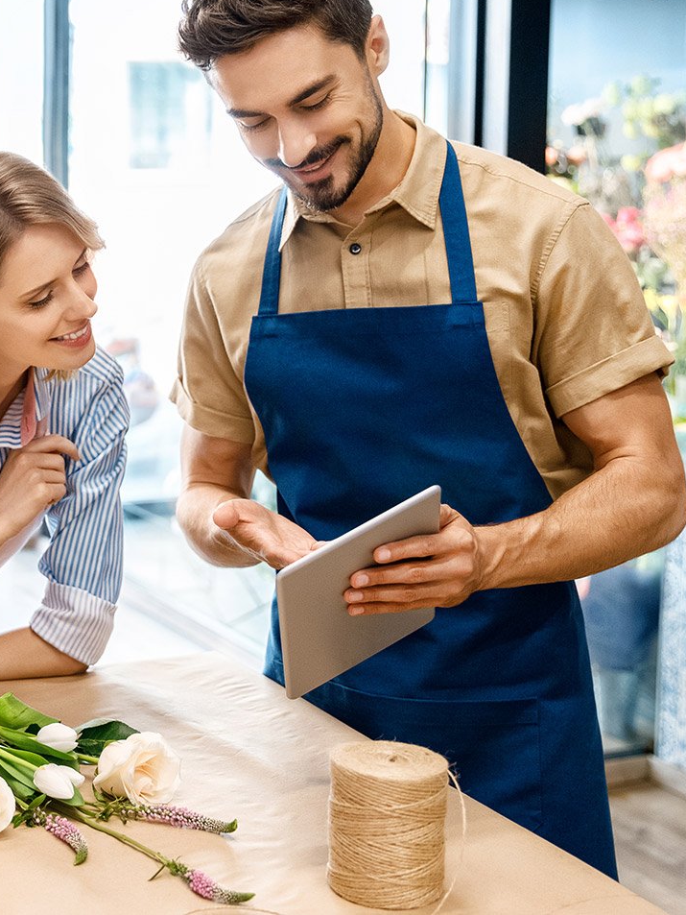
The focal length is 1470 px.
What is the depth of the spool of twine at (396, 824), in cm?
123.5
